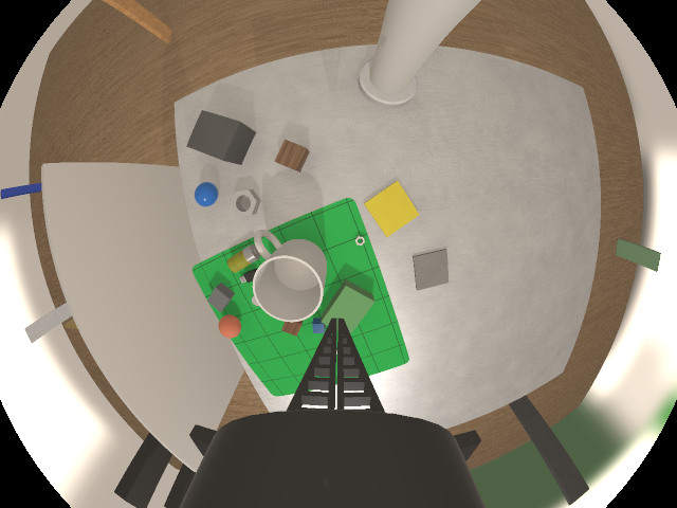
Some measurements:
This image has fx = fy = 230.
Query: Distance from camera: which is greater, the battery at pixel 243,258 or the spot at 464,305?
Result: the spot at 464,305
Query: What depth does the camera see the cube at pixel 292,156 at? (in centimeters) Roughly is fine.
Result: 29 cm
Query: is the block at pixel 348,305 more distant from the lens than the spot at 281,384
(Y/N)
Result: N
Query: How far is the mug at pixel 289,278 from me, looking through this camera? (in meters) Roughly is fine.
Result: 0.36 m
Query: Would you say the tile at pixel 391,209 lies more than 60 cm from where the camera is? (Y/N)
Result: N
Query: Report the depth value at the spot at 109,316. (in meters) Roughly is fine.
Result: 0.35 m
